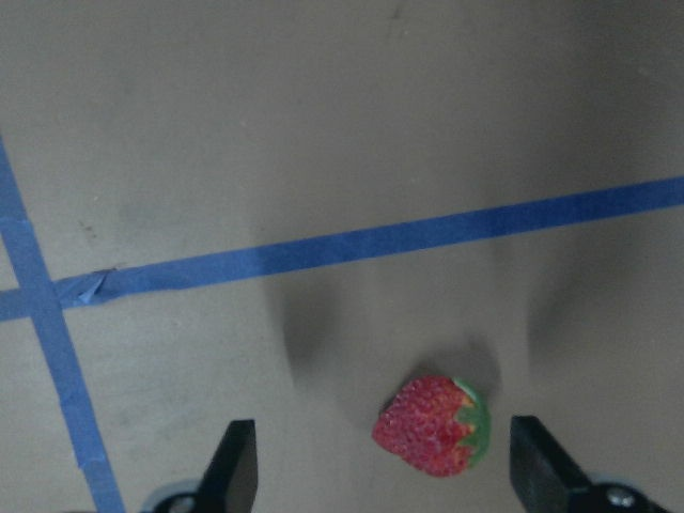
Input: How far from the point at (329, 456) is the point at (154, 478)?
A. 4 cm
B. 6 cm
Output: B.
Input: Determine the distance from the point at (145, 247) to the point at (545, 60).
A. 2 cm
B. 14 cm
C. 7 cm
D. 4 cm
Output: B.
Input: From where this photo was taken, how far away is the point at (145, 247)?
A. 8 cm
B. 4 cm
C. 16 cm
D. 2 cm
Output: C.
Input: What's the range from the camera to the point at (545, 60)?
A. 15 cm
B. 31 cm
Output: A.
Input: Could you check if the point at (154, 478) is closer to the camera than 30 cm?
A. Yes
B. No
Output: A.
Input: distance from camera to the point at (218, 244)?
A. 31 cm
B. 16 cm
C. 8 cm
D. 62 cm
Output: B.
